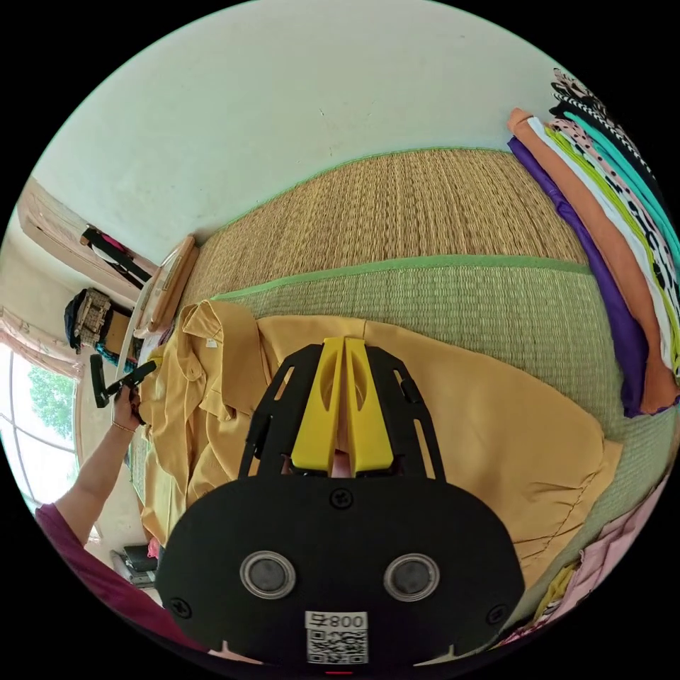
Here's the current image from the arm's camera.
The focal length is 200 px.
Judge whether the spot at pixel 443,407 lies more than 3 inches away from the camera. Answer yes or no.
yes

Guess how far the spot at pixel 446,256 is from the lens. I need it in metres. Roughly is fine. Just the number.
0.19

